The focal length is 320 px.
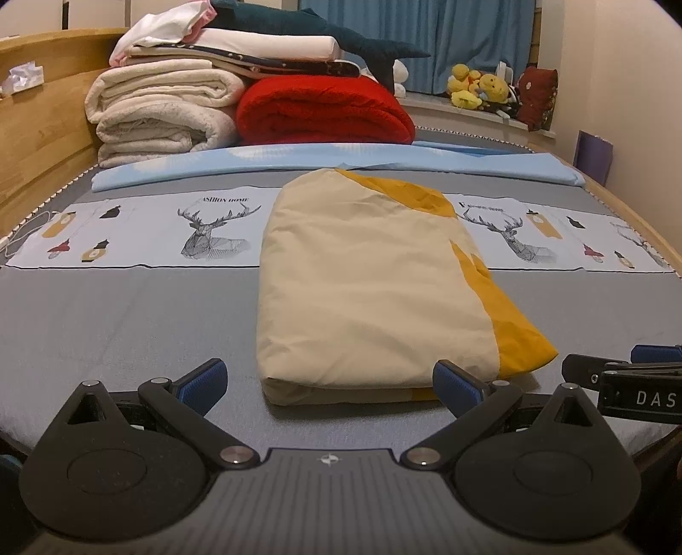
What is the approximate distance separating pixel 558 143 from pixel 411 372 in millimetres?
1782

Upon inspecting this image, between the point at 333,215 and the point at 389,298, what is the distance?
171 mm

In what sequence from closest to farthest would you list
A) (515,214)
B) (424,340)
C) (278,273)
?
(424,340)
(278,273)
(515,214)

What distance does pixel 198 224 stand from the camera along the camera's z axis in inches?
23.29

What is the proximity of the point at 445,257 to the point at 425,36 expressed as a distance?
202.3cm

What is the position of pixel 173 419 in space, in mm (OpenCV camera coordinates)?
(-42, 35, 71)

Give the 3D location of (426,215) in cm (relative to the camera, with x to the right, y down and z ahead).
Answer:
(14.5, -10.8, 47.5)

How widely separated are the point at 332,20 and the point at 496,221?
180.9 cm

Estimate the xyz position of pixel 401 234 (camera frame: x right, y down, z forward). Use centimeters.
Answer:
(9.3, -7.0, 42.7)

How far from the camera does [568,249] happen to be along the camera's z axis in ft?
1.896

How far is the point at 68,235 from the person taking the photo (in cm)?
55.9

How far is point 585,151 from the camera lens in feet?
3.644

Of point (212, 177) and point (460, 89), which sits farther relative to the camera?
point (460, 89)

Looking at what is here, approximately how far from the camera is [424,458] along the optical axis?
0.059m

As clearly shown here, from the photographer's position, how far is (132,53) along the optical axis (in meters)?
0.709

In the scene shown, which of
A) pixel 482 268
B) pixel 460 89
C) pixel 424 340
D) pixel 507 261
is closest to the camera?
pixel 424 340

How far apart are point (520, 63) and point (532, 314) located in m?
2.191

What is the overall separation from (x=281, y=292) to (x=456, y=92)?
1.600 m

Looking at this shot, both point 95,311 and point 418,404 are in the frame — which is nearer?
point 418,404

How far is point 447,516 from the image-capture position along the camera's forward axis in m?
0.042

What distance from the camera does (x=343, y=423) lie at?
293 millimetres

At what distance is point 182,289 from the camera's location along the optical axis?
0.438m

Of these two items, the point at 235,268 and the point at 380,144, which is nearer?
the point at 235,268
